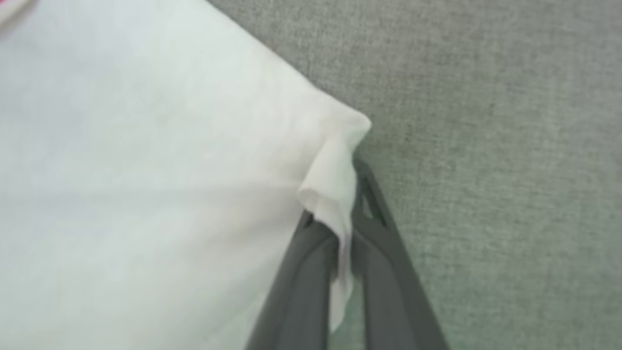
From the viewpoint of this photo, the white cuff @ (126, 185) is 0.100 meters away.
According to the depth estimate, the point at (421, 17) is 0.099 meters from the camera.
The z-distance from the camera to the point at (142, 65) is 0.098 meters.
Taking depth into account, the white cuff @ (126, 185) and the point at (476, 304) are 0.103 meters apart.
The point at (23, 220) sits 0.101 meters from the camera.
